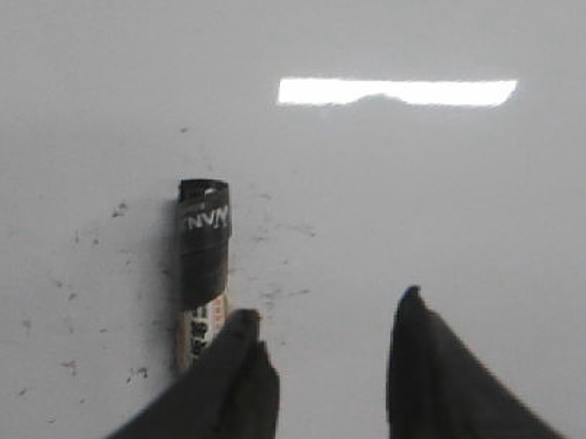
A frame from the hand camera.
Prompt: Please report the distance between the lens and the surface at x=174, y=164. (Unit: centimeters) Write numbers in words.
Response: thirty centimetres

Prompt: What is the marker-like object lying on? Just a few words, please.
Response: A pale, scuffed surface

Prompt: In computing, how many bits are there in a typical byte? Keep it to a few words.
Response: Eight bits

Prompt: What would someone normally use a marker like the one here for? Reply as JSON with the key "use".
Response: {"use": "writing or drawing"}

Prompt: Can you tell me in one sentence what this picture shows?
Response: A marker-like object with a black end lies on a pale, scuffed surface, with two dark, blurry gripper fingers in the foreground and a bright strip of light near the top.

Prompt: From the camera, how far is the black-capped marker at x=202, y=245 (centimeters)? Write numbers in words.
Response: twenty-eight centimetres

